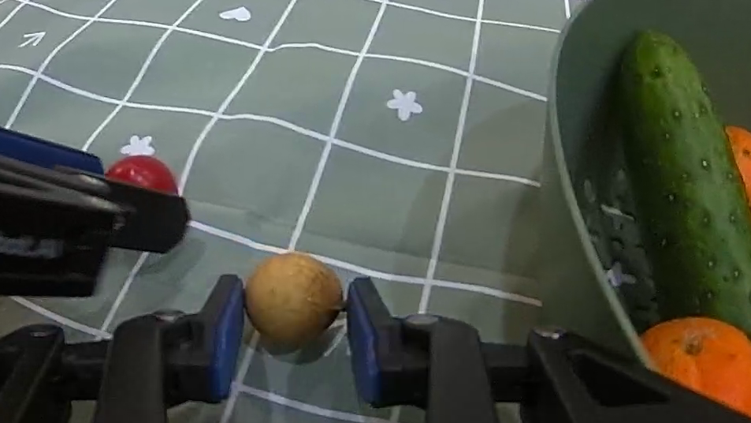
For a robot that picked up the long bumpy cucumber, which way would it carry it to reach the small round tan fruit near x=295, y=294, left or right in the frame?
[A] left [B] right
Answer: [A]
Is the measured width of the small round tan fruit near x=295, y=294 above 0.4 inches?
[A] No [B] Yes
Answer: [B]
